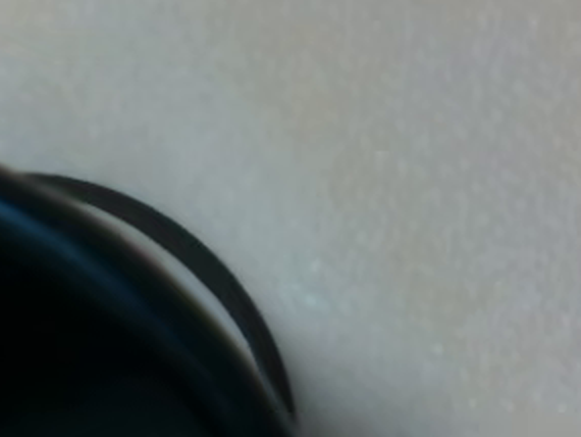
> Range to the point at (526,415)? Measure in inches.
7.1 inches
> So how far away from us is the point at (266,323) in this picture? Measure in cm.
17.8 centimetres
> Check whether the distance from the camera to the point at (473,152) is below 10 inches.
yes
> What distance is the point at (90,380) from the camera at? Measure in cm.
16.6 centimetres
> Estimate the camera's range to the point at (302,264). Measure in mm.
178 millimetres
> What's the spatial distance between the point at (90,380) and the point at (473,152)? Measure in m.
0.063 metres
